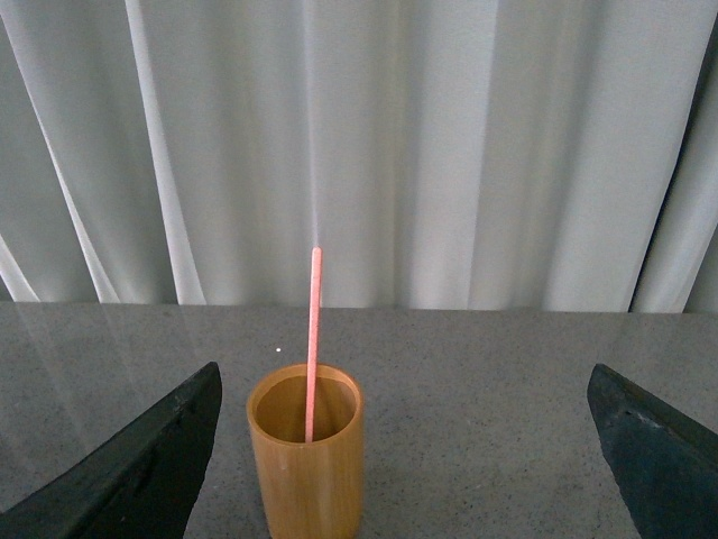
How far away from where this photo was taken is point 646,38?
0.46 meters

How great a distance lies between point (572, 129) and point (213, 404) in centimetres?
54.8

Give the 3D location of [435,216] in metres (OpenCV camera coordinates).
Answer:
(0.098, -0.076, 0.576)

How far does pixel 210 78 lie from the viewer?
498 mm

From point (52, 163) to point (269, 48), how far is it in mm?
329

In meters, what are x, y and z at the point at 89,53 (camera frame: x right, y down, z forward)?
(-0.306, -0.251, 0.500)

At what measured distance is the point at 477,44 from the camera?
1.509 feet

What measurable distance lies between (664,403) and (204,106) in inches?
20.95

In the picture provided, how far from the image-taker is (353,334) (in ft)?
1.93

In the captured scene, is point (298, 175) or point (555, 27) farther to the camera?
point (298, 175)

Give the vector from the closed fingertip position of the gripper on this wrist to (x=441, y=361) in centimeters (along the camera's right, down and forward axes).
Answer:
(9.1, 8.1, 43.9)

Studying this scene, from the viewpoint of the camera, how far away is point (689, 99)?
1.607 feet

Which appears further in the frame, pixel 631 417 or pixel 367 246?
pixel 367 246

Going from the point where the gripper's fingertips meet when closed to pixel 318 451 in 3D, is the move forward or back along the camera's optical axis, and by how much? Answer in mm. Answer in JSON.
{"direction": "forward", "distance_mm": 182}

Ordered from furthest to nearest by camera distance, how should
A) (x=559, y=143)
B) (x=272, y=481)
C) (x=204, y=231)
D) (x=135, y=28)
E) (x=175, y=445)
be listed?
(x=204, y=231) → (x=559, y=143) → (x=135, y=28) → (x=272, y=481) → (x=175, y=445)

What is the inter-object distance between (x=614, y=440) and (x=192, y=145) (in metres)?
0.54

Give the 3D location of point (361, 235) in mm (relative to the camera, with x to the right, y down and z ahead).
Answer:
(3, -53, 591)

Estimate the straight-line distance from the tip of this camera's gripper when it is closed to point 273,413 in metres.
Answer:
0.26

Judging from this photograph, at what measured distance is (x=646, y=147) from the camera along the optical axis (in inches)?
20.32

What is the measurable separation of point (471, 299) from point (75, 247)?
0.57 meters

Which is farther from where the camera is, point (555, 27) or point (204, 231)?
point (204, 231)

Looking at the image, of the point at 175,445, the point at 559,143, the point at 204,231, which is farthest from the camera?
the point at 204,231

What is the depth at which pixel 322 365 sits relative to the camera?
1.120 feet

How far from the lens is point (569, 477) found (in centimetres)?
40.0

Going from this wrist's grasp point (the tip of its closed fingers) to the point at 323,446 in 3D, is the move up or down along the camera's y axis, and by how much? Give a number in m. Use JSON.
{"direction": "down", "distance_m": 0.086}

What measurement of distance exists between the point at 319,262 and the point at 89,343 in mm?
417

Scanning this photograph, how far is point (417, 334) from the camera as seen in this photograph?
58.7cm
